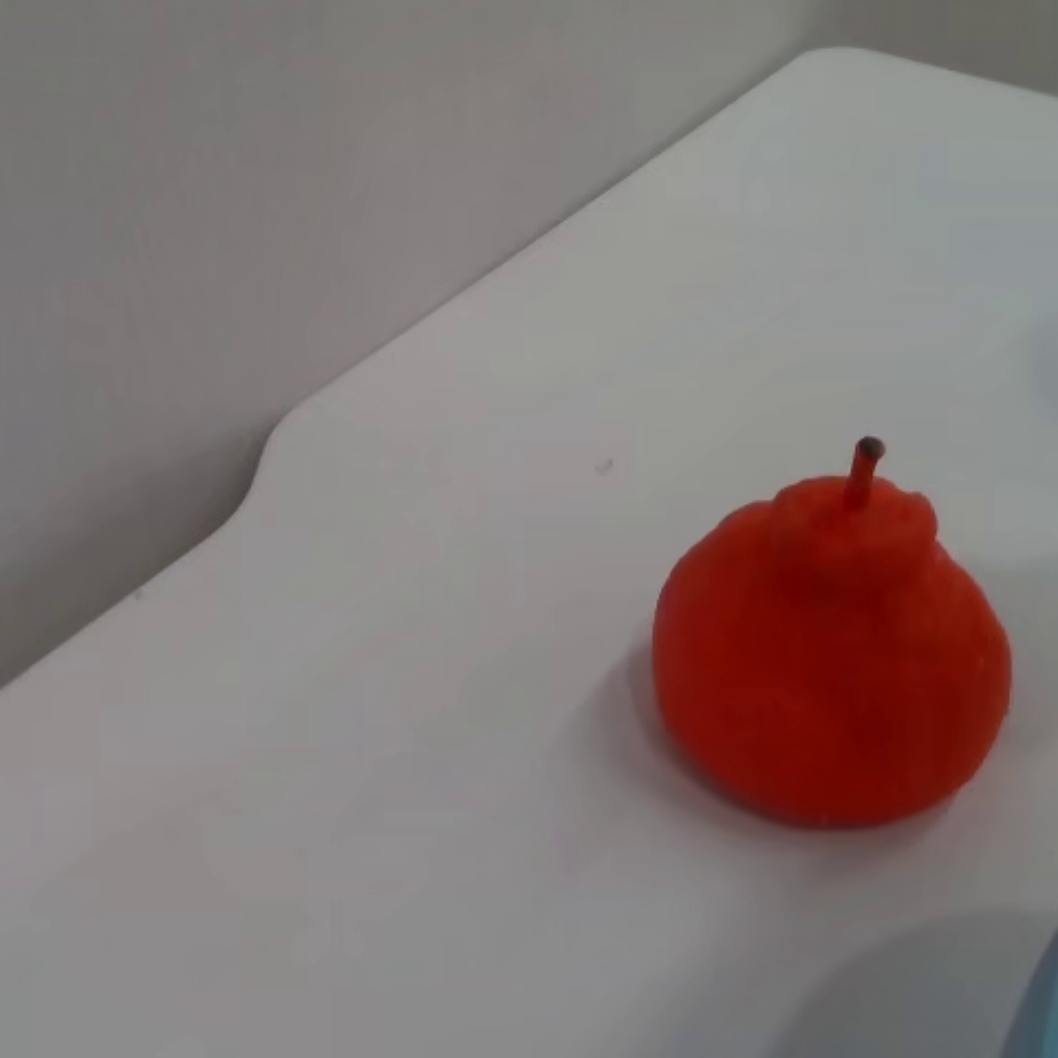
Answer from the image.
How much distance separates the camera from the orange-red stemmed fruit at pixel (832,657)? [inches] Depth: 11.5 in.
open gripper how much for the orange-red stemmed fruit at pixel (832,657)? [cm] That'd be about 8.0 cm.
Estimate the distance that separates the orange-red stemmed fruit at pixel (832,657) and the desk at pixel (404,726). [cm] The distance is about 11.3 cm.
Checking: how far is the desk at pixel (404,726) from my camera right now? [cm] Estimated at 33.8 cm.
